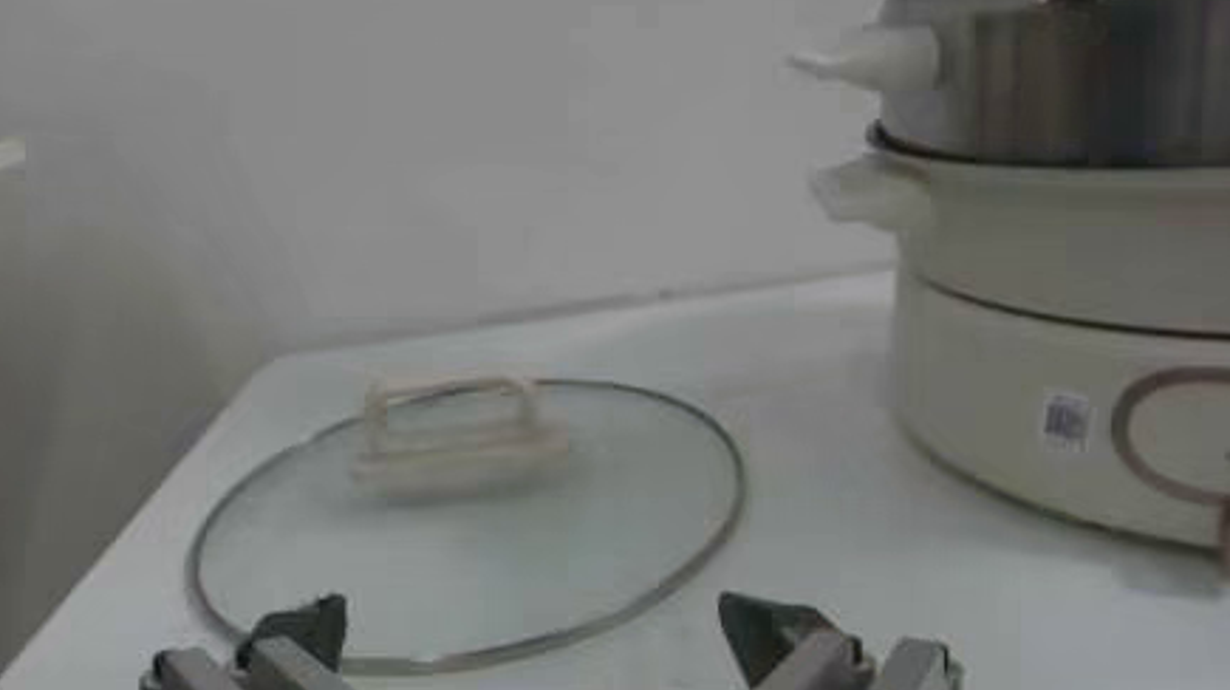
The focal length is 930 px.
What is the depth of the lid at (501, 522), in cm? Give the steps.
Real size ~ 28.2 cm
Opposite edges: (194, 548), (740, 502)
Size in the image = sqrt((740 - 194)**2 + (548 - 502)**2) = 548 px
Depth = focal length * real size / size in the image = 930 * 28.2 / 548 = 47.9 cm
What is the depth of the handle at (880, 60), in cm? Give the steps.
Real size ~ 6.2 cm
Opposite edges: (787, 60), (940, 60)
Size in the image = 940 - 787 = 153 px
Depth = focal length * real size / size in the image = 930 * 6.2 / 153 = 37.7 cm
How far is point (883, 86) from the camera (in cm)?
38.1
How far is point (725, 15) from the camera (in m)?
0.671
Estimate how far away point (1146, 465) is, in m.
0.336
